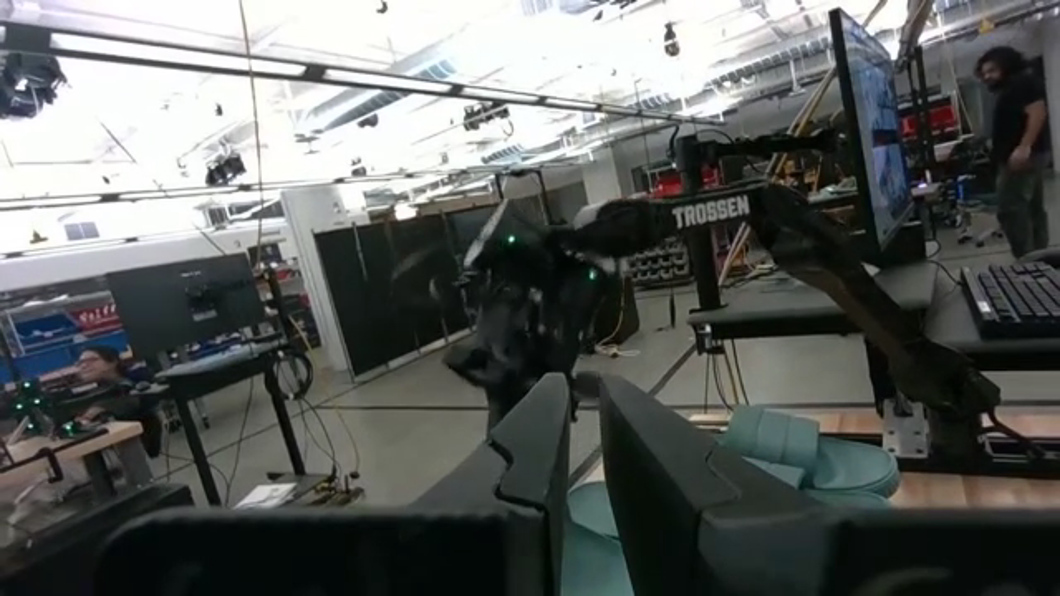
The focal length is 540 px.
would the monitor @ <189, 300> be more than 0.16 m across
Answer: Yep
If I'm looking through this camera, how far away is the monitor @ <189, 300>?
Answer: About 2759 mm
